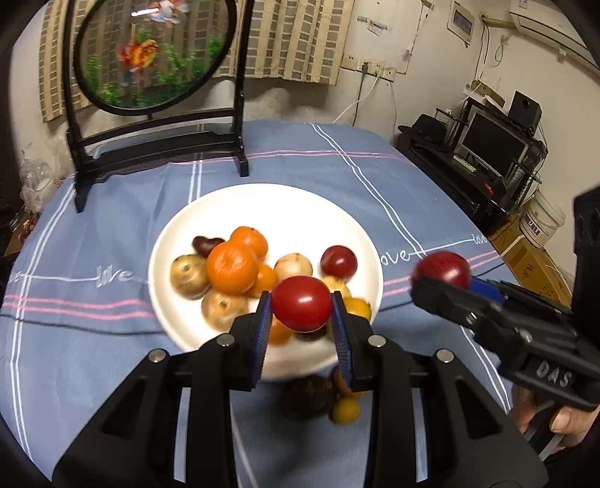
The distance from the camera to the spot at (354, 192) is 39.3 cm.
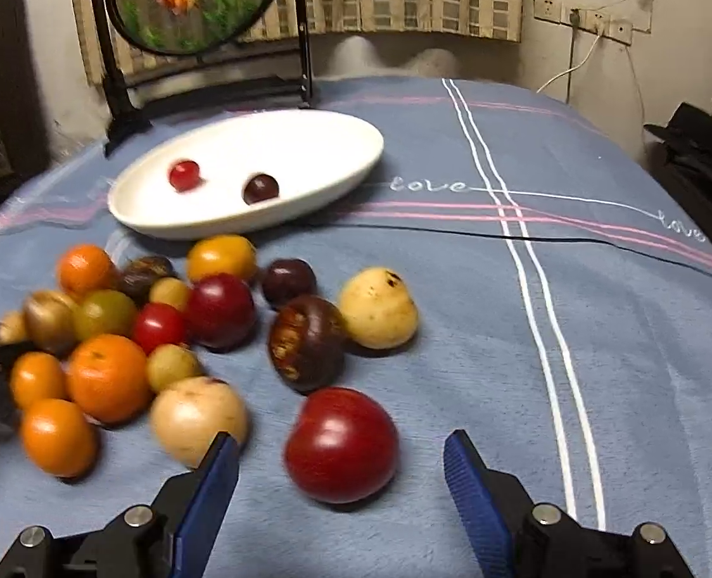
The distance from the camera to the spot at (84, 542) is 5.7 cm.
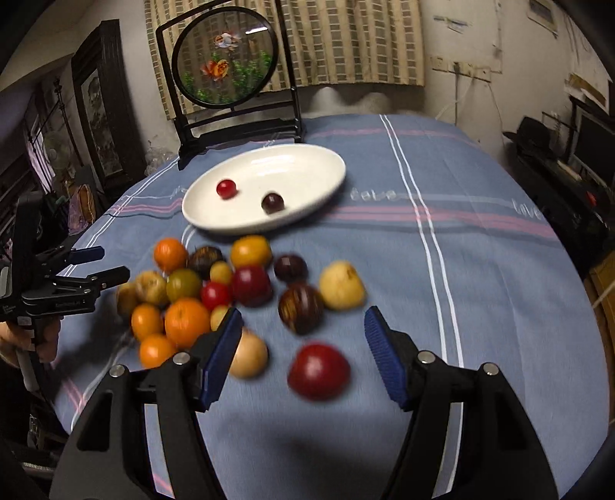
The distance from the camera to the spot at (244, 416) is 13.6 cm.
